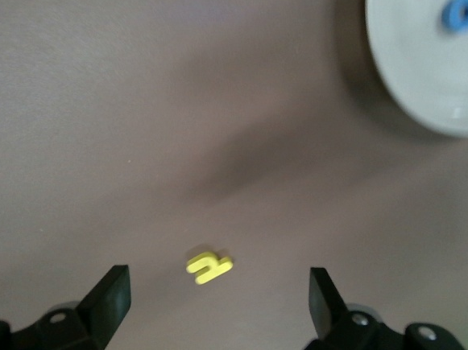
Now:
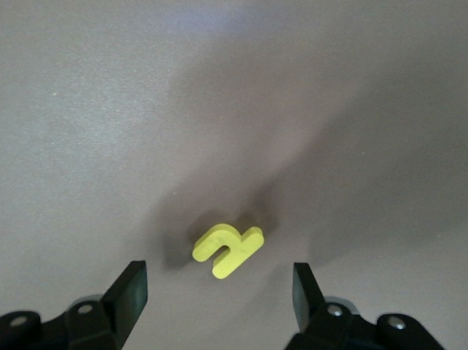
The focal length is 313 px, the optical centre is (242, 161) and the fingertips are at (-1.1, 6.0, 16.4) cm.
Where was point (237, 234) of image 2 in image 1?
[216, 260]
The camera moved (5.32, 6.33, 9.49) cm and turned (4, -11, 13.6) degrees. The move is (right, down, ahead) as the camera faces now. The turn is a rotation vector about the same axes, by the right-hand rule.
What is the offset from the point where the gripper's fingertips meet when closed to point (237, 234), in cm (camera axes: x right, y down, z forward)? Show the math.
Match in image 1: (216, 260)
Lens distortion: small
Without the rotation = (216, 260) rotated by (-4, 11, -13.6) degrees = (303, 282)
Shift in x = 303 - 237 = 66 px
Pixels from centre = 303 - 242 = 61 px
Depth = (focal length * move right - pixels from centre * move ahead) / shift = (313 * 5.32 - 61 * 9.49) / 66 = (1665.16 - 578.89) / 66 = 1086.27 / 66 = 16.5 cm
Right of the camera = (x - centre x) * depth / focal length = (237 - 242) * 16.5 / 313 = -0.3 cm
Down from the camera = (y - centre y) * depth / focal length = (234 - 161) * 16.5 / 313 = 3.8 cm
Offset = (right, down, depth) - fingertips = (-0.3, 3.8, 16.5) - (-1.1, 6.0, 16.4) = (0.8, -2.2, 0.1) cm
If I closed now, would that point be between the fingertips? no
